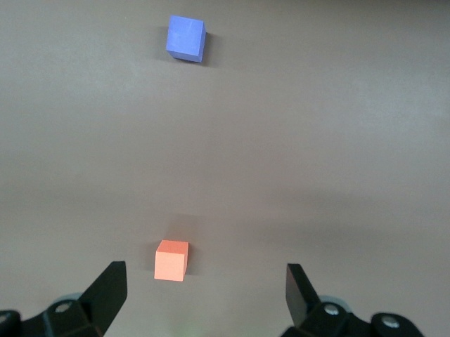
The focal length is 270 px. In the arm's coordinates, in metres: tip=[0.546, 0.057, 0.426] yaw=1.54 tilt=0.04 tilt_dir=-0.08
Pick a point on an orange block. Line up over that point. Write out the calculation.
Orange block: pixel (171, 259)
Spot straight below the gripper: (220, 165)
Error right in the picture ≈ -0.104 m
Error up in the picture ≈ -0.190 m
Picture right, in the arm's axes = (cos(yaw), sin(yaw)) = (cos(1.54), sin(1.54)) = (0.031, 1.000)
Picture up, in the arm's axes = (-sin(yaw), cos(yaw)) = (-1.000, 0.031)
Move = error right · picture right + error up · picture up = -0.104 · (0.031, 1.000) + (-0.190) · (-1.000, 0.031) = (0.187, -0.110) m
Goal = tip + move = (0.546, 0.057) + (0.187, -0.110) = (0.733, -0.053) m
Length of the move = √(0.187² + (-0.110)²) = 0.217 m
Lined up to begin with (within 0.02 m)? 0.217 ≥ 0.02, so no
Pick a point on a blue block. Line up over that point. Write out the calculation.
Blue block: pixel (186, 36)
Spot straight below the gripper: (220, 165)
Error right in the picture ≈ -0.057 m
Error up in the picture ≈ 0.244 m
Picture right, in the arm's axes = (cos(yaw), sin(yaw)) = (cos(1.54), sin(1.54)) = (0.031, 1.000)
Picture up, in the arm's axes = (-sin(yaw), cos(yaw)) = (-1.000, 0.031)
Move = error right · picture right + error up · picture up = -0.057 · (0.031, 1.000) + 0.244 · (-1.000, 0.031) = (-0.246, -0.049) m
Goal = tip + move = (0.546, 0.057) + (-0.246, -0.049) = (0.300, 0.008) m
Length of the move = √((-0.246)² + (-0.049)²) = 0.251 m
Lined up to begin with (within 0.02 m)? 0.251 ≥ 0.02, so no
